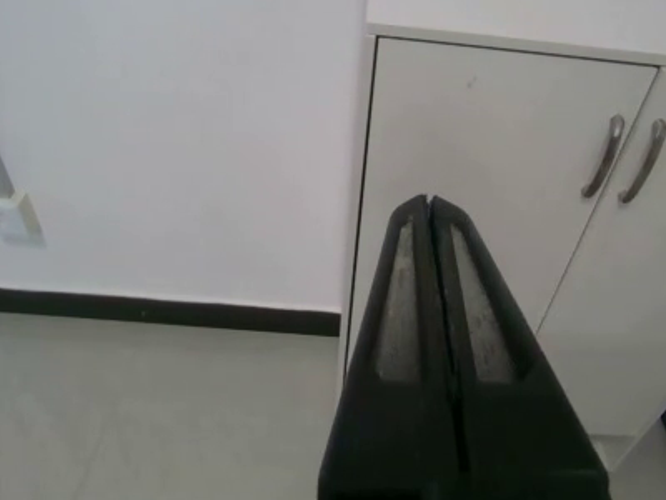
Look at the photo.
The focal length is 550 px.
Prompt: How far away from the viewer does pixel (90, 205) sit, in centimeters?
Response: Its depth is about 92.0 centimeters.

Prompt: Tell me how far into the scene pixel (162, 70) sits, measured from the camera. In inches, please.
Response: About 29.5 inches from the camera.

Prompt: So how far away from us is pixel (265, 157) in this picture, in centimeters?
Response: It's roughly 82.8 centimeters from the lens.

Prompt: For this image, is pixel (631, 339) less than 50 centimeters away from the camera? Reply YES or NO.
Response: NO.

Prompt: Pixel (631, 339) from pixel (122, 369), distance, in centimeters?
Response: It's about 84.9 centimeters.

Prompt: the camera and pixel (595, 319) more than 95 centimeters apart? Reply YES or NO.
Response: NO.

